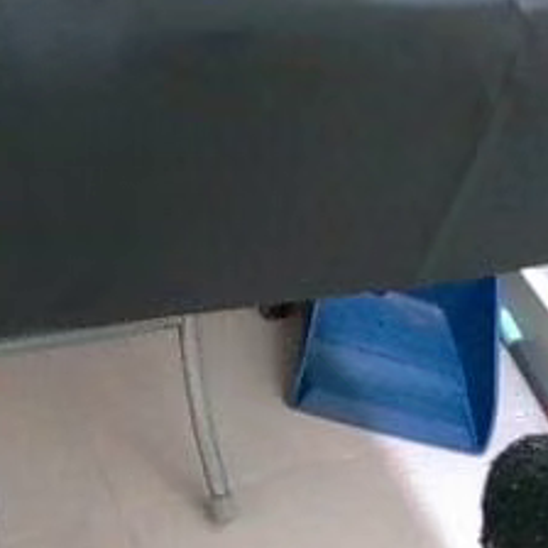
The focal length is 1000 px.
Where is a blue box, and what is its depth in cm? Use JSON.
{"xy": [439, 358], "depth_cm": 112.1}
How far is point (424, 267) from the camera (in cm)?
37.8
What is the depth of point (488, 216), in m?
0.368
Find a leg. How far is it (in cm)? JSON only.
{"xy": [221, 500], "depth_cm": 101.9}
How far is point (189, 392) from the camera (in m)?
0.949
